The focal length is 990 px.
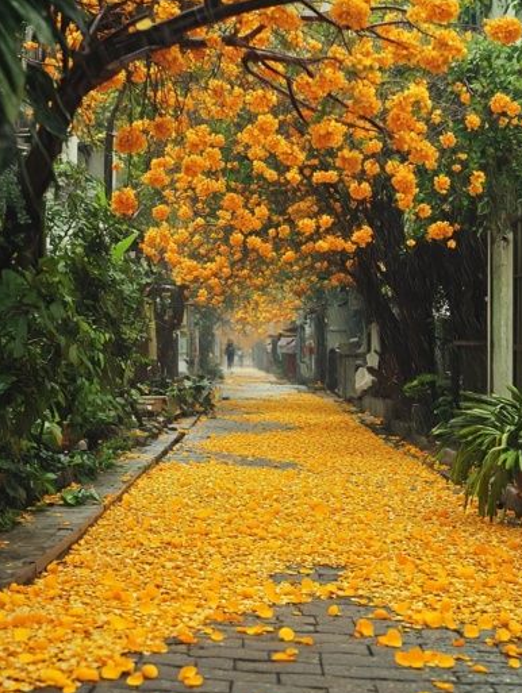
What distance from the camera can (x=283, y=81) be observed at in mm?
11945

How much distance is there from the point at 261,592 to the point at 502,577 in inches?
58.8

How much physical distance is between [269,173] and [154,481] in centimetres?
484

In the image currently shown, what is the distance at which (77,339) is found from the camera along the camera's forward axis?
274 inches

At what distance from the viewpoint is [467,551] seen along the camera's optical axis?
22.3 ft

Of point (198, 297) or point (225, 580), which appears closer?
point (225, 580)

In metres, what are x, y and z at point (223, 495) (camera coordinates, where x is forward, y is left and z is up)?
(9.53, 0.36, -1.42)

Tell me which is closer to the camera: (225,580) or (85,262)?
(225,580)

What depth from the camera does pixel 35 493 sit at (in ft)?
26.0

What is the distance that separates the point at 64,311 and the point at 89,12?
88.8 inches

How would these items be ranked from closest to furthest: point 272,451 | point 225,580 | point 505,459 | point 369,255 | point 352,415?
point 225,580 → point 505,459 → point 272,451 → point 369,255 → point 352,415

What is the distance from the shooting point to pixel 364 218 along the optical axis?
16853 millimetres

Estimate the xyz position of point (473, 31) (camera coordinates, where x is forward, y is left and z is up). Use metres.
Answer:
(12.67, -2.76, 4.08)

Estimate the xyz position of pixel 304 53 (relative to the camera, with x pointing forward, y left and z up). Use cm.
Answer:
(1037, -46, 310)

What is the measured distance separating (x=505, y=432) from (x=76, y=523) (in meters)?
3.42

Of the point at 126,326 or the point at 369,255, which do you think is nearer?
the point at 126,326

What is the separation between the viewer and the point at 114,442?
40.4ft

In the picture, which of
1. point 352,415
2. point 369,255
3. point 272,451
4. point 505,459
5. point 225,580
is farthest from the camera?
point 352,415

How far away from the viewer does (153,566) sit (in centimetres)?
622

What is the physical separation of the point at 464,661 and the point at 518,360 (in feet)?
21.8

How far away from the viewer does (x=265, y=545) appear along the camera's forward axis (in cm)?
697

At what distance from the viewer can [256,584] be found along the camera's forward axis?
577 cm

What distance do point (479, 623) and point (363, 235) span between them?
10.0m
